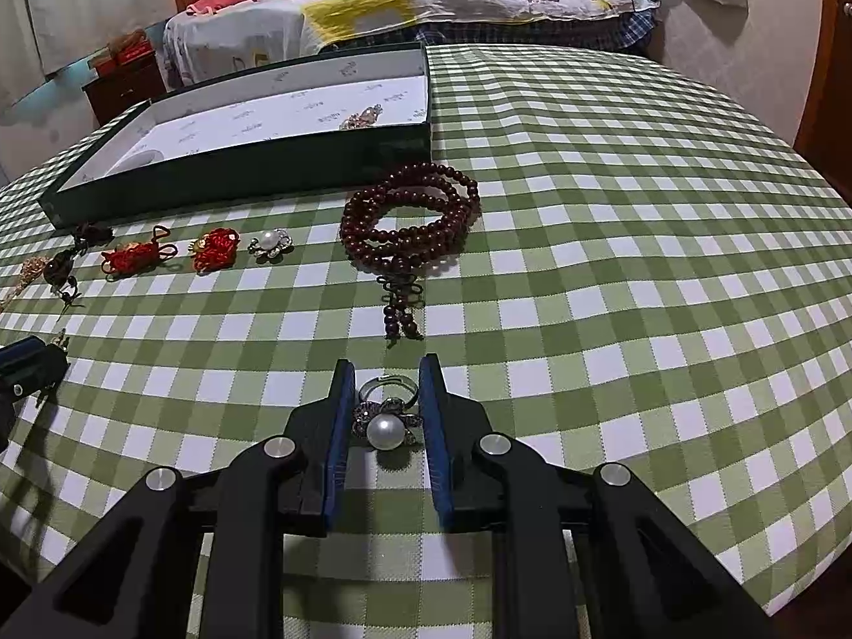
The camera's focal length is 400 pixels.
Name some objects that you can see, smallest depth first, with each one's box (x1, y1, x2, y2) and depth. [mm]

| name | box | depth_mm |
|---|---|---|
| dark red bead bracelet | [340, 162, 479, 341] | 168 |
| red knotted cord ornament | [189, 228, 240, 274] | 186 |
| red knotted cord ornament | [101, 226, 178, 277] | 192 |
| gold brooch | [340, 104, 382, 130] | 244 |
| green jewelry box | [39, 44, 431, 228] | 295 |
| brown wooden nightstand | [83, 53, 166, 127] | 1687 |

